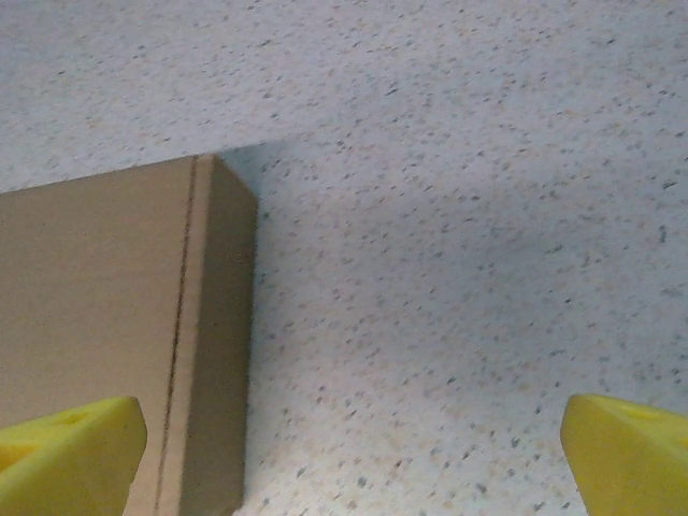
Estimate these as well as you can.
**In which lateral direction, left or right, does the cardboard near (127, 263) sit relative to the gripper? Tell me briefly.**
From the hand's current position, the cardboard near (127, 263) is to the left.

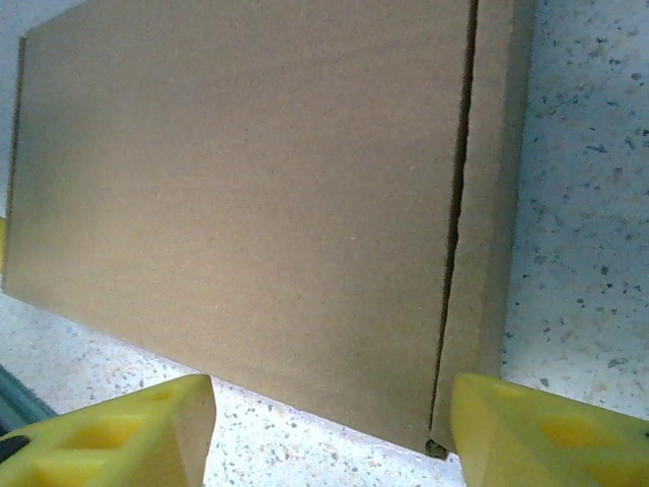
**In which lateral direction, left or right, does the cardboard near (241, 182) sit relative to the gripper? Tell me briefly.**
From the hand's current position, the cardboard near (241, 182) is to the left.

